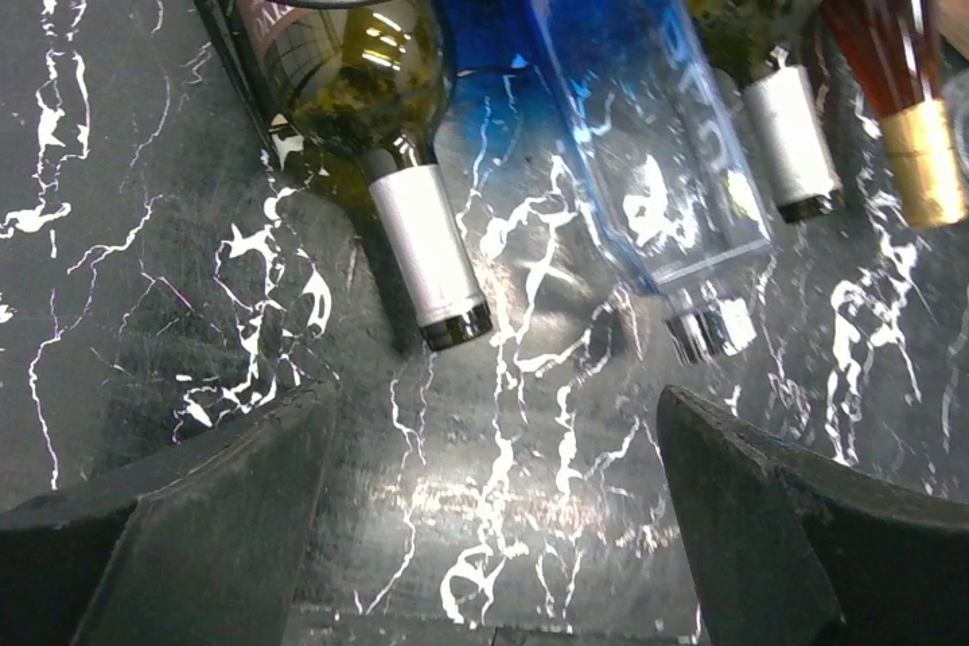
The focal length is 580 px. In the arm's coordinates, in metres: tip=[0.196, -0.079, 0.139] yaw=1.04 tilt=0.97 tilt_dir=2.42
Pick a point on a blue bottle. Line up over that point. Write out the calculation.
Blue bottle: pixel (621, 61)
Going straight down, the gripper lands at: (422, 383)
Error right in the picture ≈ 0.100 m
Error up in the picture ≈ 0.166 m
Picture right, in the arm's axes = (cos(yaw), sin(yaw)) = (cos(1.04), sin(1.04)) = (0.506, 0.862)
Picture up, in the arm's axes = (-sin(yaw), cos(yaw)) = (-0.862, 0.506)
Move = error right · picture right + error up · picture up = 0.100 · (0.506, 0.862) + 0.166 · (-0.862, 0.506) = (-0.092, 0.170) m
New position = tip + move = (0.196, -0.079) + (-0.092, 0.170) = (0.104, 0.091) m
Length of the move = √((-0.092)² + 0.170²) = 0.193 m
Lined up already (within 0.02 m)? 0.193 ≥ 0.02, so no
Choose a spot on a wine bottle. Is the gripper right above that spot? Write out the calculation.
Wine bottle: pixel (887, 34)
Going straight down, the gripper lands at: (422, 383)
Error right in the picture ≈ 0.225 m
Error up in the picture ≈ 0.176 m
Picture right, in the arm's axes = (cos(yaw), sin(yaw)) = (cos(1.04), sin(1.04)) = (0.506, 0.862)
Picture up, in the arm's axes = (-sin(yaw), cos(yaw)) = (-0.862, 0.506)
Move = error right · picture right + error up · picture up = 0.225 · (0.506, 0.862) + 0.176 · (-0.862, 0.506) = (-0.038, 0.283) m
New position = tip + move = (0.196, -0.079) + (-0.038, 0.283) = (0.158, 0.204) m
Length of the move = √((-0.038)² + 0.283²) = 0.286 m
Lined up (within 0.02 m)? 0.286 ≥ 0.02, so no
